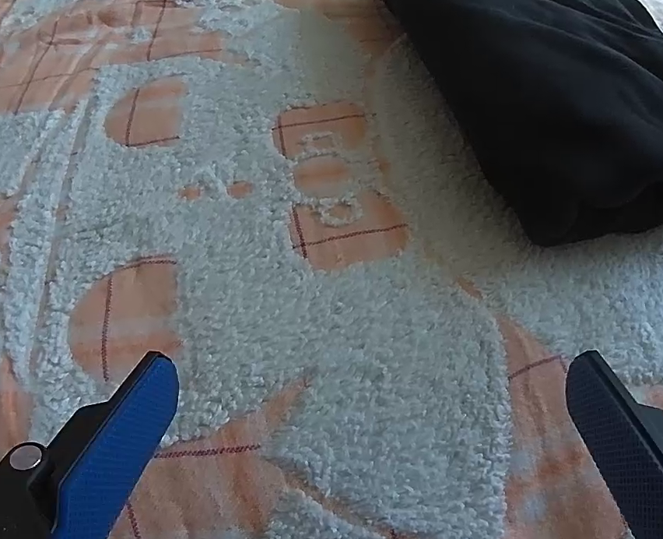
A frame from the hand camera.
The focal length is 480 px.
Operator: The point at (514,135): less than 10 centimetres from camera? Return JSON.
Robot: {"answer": false}
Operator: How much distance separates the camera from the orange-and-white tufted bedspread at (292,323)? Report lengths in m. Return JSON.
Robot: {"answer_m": 0.167}
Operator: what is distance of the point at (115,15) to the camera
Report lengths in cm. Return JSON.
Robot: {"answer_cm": 28.6}
